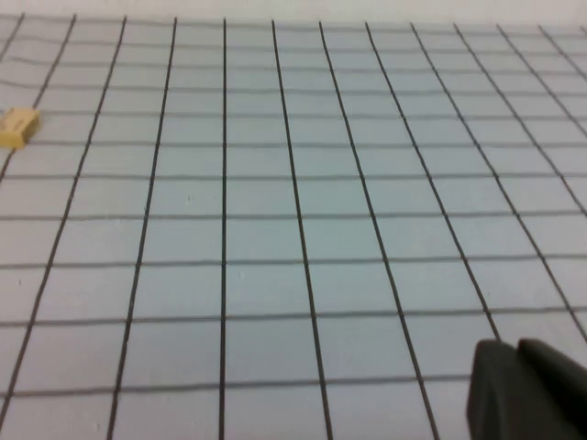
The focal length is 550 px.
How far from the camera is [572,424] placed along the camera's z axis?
0.277 ft

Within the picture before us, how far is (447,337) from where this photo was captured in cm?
31.9

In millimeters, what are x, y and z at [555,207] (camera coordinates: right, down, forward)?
(196, -18, 417)

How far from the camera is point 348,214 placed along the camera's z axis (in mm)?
390

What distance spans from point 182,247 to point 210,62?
247 millimetres

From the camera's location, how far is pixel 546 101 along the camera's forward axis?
53.5 centimetres

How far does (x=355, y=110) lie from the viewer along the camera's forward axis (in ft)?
1.615

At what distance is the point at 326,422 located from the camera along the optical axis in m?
0.275

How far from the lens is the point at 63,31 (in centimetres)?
55.0

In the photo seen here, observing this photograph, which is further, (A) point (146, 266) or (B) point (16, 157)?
(B) point (16, 157)

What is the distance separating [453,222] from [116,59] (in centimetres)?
34.0

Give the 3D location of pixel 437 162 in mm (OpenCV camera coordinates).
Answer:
(116, -55, 445)

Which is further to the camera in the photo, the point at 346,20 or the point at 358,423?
the point at 346,20

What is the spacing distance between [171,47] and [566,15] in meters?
0.466

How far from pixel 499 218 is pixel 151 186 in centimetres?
24.9

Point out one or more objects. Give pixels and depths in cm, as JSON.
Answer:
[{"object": "eraser", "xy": [18, 126], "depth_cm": 41.5}]

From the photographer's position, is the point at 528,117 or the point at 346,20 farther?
the point at 346,20

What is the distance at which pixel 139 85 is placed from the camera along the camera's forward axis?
19.29 inches
